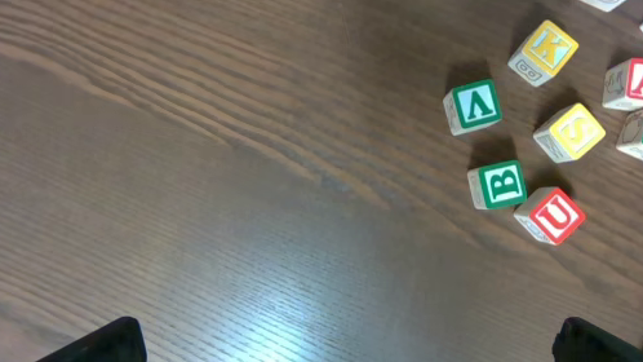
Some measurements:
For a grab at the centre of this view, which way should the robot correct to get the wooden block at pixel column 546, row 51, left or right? right
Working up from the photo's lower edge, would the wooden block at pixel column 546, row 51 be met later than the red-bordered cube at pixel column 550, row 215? yes
